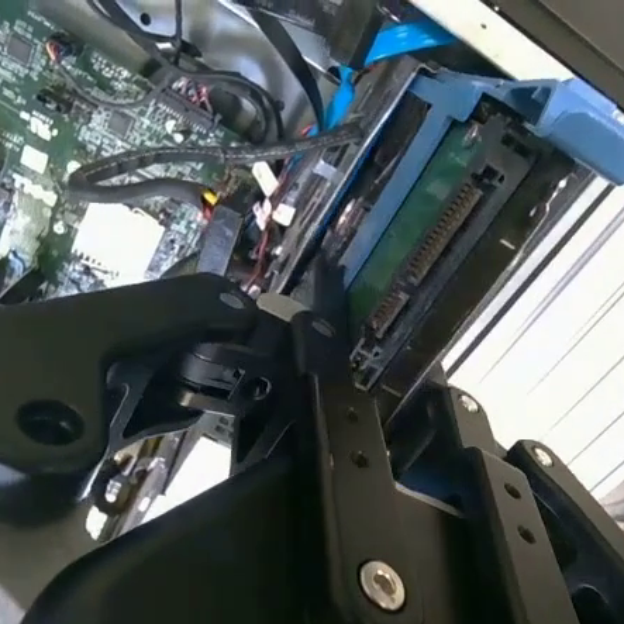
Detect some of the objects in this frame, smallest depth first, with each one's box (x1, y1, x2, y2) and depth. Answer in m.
1. black cable: [68, 124, 365, 206]; 0.170 m
2. black cable: [251, 11, 325, 128]; 0.214 m
3. black cable: [55, 61, 175, 110]; 0.301 m

